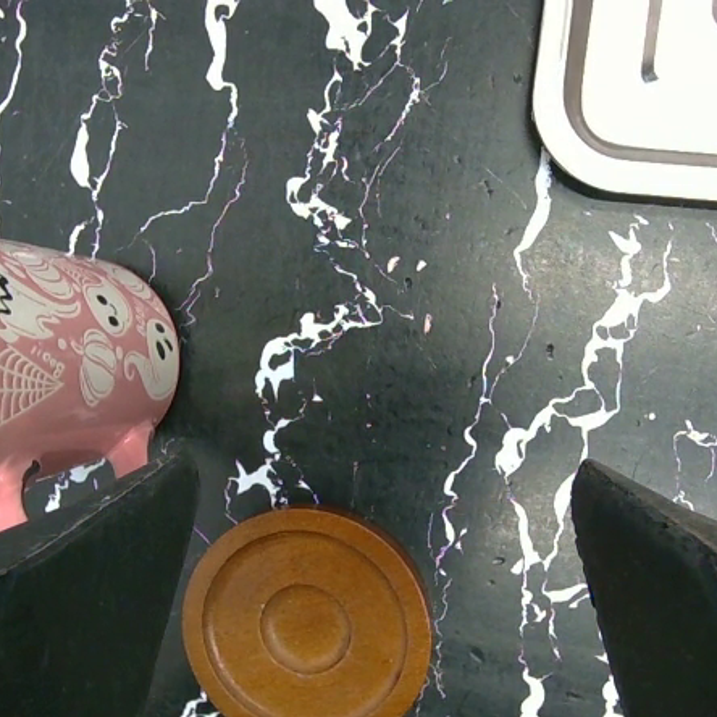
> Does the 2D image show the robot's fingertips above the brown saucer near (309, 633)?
Yes.
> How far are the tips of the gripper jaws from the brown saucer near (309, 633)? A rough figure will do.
16 centimetres.
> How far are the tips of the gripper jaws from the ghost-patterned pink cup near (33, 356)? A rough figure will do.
11 centimetres.
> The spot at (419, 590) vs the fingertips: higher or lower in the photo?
Lower.
